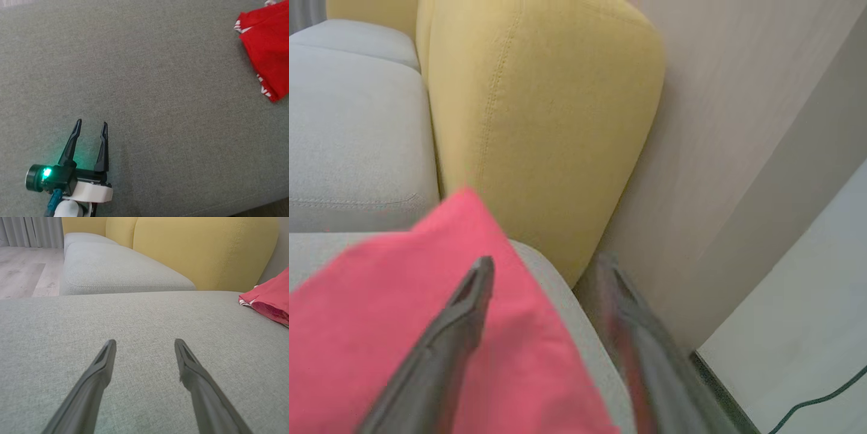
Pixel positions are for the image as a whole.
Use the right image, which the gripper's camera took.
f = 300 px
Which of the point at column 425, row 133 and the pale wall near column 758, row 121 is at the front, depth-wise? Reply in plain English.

the pale wall near column 758, row 121

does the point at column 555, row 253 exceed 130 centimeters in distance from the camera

no

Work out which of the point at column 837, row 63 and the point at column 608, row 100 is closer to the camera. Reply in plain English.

It's the point at column 837, row 63.

